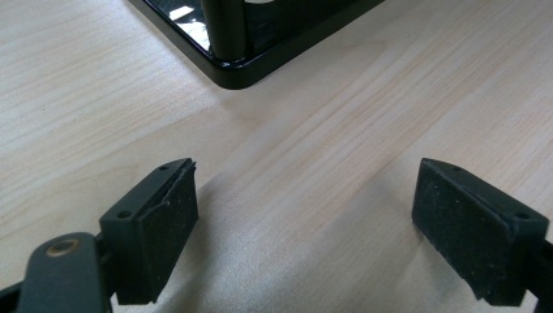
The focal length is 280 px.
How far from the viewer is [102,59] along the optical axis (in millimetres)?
141

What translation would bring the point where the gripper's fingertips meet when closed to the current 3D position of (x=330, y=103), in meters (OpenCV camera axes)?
(0.015, -0.031, 0.015)

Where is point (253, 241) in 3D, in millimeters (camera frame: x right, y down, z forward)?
(-8, 30, 99)

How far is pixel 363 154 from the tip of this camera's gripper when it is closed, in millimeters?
27

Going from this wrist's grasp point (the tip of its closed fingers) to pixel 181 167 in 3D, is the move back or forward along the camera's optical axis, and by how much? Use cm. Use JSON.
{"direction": "back", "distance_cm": 2.9}

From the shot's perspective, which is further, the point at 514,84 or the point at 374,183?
the point at 514,84

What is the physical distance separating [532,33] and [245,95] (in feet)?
0.522

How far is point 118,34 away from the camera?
0.150 metres

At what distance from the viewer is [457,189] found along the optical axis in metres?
0.071

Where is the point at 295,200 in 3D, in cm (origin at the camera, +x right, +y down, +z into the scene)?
(0.7, 1.6, 10.7)

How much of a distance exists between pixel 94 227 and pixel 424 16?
191 millimetres

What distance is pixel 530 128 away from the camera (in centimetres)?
12.2

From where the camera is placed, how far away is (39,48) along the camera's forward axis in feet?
0.475

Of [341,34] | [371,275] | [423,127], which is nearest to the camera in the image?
[371,275]

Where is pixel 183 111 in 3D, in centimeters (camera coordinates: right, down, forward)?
(-4.2, -2.0, 12.6)

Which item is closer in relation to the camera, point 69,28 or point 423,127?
point 423,127

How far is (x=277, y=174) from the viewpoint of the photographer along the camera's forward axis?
11.2cm

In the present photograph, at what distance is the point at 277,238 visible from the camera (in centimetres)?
10.0

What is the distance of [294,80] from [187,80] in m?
0.051

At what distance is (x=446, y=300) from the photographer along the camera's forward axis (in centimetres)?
9.0

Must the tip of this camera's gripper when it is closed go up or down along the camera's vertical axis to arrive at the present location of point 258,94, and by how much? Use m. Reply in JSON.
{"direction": "up", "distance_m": 0.036}

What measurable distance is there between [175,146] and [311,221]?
0.205 feet

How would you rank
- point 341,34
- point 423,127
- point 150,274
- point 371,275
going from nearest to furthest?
point 150,274 < point 371,275 < point 423,127 < point 341,34

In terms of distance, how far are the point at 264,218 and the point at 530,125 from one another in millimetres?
123

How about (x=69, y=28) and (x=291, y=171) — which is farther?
(x=69, y=28)

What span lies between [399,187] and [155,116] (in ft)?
0.348

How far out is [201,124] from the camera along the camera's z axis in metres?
0.122
